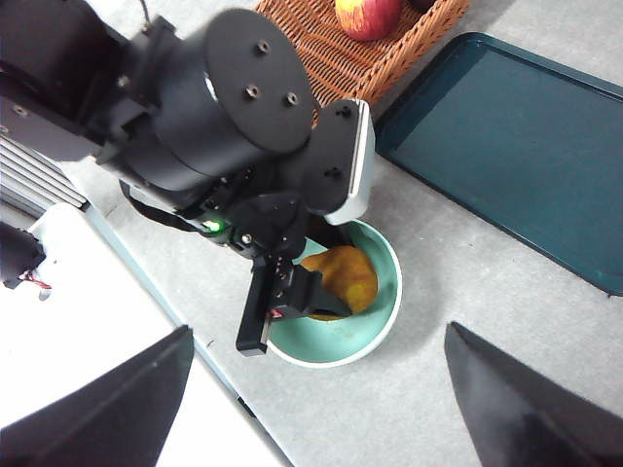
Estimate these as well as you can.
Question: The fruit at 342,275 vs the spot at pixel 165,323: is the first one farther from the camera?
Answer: no

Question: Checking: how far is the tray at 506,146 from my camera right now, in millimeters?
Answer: around 393 millimeters

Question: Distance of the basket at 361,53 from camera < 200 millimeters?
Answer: no

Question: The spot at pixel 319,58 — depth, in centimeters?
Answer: around 50.2 centimeters

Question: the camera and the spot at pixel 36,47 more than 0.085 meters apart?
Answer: yes

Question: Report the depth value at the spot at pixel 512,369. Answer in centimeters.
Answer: around 9.3 centimeters

